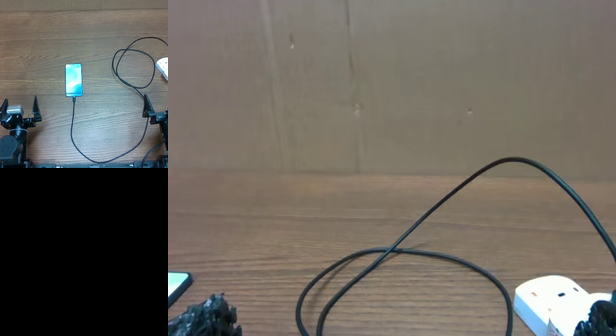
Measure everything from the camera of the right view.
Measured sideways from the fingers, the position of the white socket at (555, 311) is 11.9 cm to the right.
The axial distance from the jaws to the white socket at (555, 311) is 15.9 cm.
